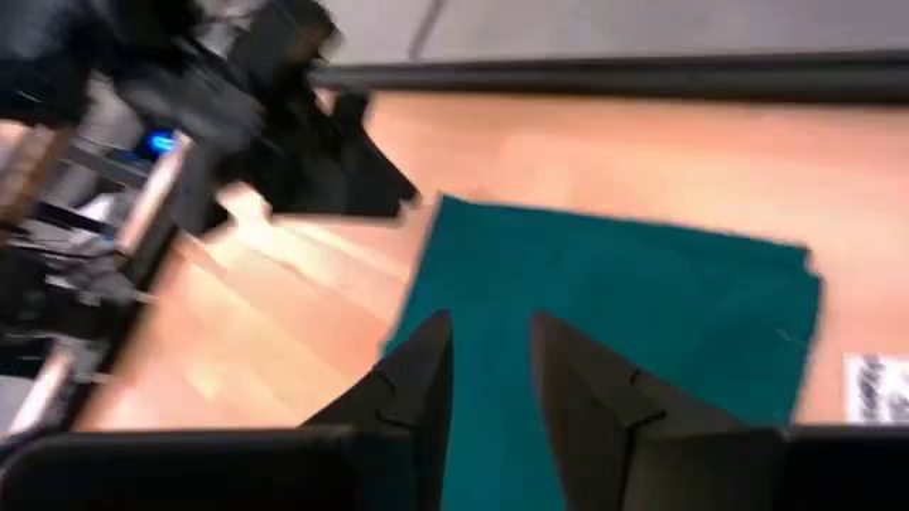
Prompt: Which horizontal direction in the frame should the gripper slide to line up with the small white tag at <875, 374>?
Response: Right.

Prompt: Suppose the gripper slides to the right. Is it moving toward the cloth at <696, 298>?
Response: Yes.

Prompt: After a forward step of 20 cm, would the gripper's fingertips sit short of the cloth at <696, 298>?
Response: No.

